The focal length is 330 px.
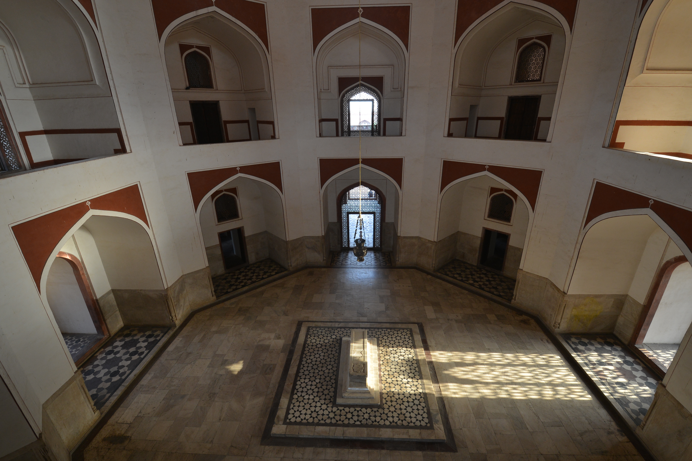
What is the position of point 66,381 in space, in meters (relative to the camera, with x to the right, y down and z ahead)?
(-3.60, 1.95, 4.24)

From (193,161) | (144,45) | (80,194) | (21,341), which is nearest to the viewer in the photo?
(21,341)

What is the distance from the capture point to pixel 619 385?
16.4 feet

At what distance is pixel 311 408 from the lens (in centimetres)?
472

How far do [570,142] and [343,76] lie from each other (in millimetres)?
5206

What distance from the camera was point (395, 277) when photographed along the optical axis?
8266 millimetres

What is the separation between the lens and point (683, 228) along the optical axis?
3.81 m

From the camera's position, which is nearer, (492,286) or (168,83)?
(168,83)

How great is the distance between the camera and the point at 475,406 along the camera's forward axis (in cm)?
472

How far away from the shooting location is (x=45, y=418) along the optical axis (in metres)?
3.88

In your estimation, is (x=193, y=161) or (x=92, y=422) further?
(x=193, y=161)

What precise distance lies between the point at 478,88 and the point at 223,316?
7663mm

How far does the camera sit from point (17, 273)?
3.69 meters

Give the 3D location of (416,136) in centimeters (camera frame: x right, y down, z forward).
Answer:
(160, -216, 753)

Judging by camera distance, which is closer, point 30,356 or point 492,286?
point 30,356

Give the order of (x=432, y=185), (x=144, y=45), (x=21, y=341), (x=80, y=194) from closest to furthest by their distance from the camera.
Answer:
(x=21, y=341) < (x=80, y=194) < (x=144, y=45) < (x=432, y=185)

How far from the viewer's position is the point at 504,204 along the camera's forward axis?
8.13 m

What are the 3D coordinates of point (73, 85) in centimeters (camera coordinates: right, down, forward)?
(-418, -222, 506)

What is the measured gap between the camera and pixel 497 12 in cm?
601

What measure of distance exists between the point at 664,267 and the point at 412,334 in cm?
414

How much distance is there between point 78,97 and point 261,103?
3.49 m

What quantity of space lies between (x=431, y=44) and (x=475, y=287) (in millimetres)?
5443

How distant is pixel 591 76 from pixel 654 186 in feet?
6.61
